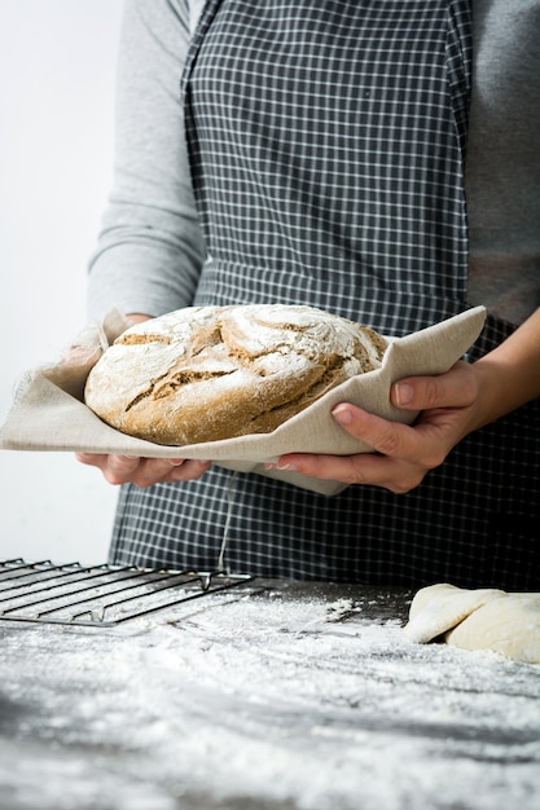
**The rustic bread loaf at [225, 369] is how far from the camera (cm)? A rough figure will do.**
118 cm

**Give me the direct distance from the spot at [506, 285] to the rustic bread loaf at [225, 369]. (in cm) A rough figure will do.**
36 cm

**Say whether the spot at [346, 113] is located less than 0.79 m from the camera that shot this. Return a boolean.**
false

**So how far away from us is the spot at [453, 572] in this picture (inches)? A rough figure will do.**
54 in

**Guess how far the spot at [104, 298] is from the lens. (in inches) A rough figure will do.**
60 in

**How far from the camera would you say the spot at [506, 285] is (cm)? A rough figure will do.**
141 cm

